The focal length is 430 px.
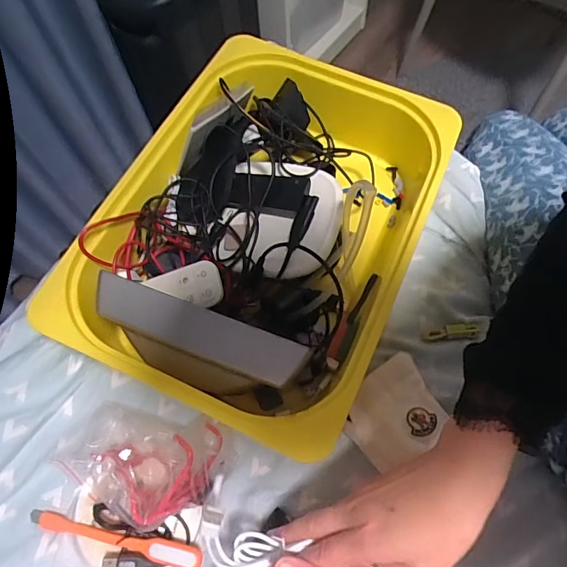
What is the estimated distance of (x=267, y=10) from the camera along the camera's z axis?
3.680 feet

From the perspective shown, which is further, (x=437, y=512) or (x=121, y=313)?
(x=121, y=313)

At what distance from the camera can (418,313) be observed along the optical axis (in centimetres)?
48.4

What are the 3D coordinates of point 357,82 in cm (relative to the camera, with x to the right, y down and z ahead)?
(8.8, -23.8, 50.9)

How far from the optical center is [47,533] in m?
0.404

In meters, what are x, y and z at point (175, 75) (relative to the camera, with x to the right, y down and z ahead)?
(-0.259, -0.499, 1.033)

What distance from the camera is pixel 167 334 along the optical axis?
0.380 metres

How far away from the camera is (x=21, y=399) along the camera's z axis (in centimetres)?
41.8

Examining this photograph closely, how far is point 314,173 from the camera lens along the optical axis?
0.463 meters

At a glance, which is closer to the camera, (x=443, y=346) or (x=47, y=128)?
(x=443, y=346)

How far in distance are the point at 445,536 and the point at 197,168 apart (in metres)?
0.418

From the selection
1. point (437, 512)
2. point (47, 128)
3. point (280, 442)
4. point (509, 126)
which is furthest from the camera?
point (47, 128)

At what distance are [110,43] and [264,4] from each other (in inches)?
16.22

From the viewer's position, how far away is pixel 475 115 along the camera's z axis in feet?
4.566

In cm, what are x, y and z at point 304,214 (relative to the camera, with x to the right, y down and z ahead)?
(2.1, -7.2, 44.5)

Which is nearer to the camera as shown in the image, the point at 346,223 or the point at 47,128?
the point at 346,223

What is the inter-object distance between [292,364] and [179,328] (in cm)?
10.4

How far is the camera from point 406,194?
54.8cm

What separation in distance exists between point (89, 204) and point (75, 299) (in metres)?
0.881

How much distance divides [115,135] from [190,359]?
0.919 metres

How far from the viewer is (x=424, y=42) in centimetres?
140.2

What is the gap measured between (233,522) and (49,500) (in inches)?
7.08

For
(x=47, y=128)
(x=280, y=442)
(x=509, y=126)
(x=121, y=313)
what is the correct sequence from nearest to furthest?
1. (x=280, y=442)
2. (x=121, y=313)
3. (x=509, y=126)
4. (x=47, y=128)
